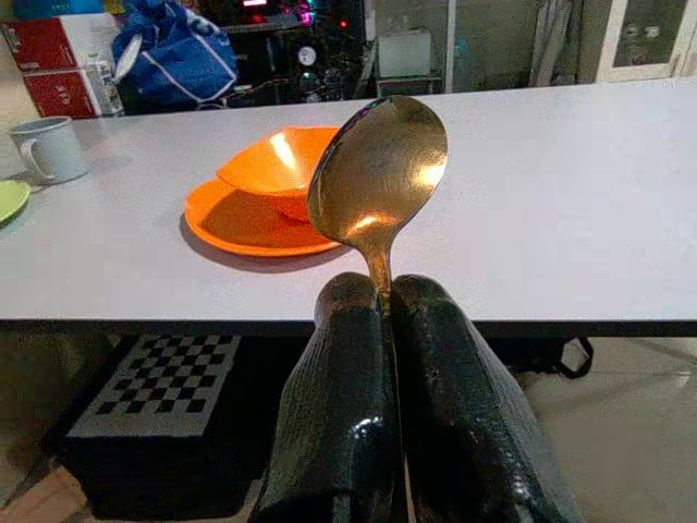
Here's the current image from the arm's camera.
Which of the gold spoon at pixel (377, 172) or the spot at (417, 499) is the shorter distance from the camera? Tell me briefly.
Answer:
The spot at (417, 499), by the look of it.
Which of the spot at (361, 182) or the spot at (228, 266) is the shorter distance from the camera? Tell me briefly.
Answer:
The spot at (361, 182), by the look of it.
Which of the spot at (627, 286) or the spot at (433, 134) is the shorter distance from the camera? Tell me briefly.
Answer:
The spot at (433, 134), by the look of it.
Which of the spot at (31, 83) or the spot at (380, 371) is the shorter distance from the camera? Tell me briefly.
Answer:
The spot at (380, 371), by the look of it.
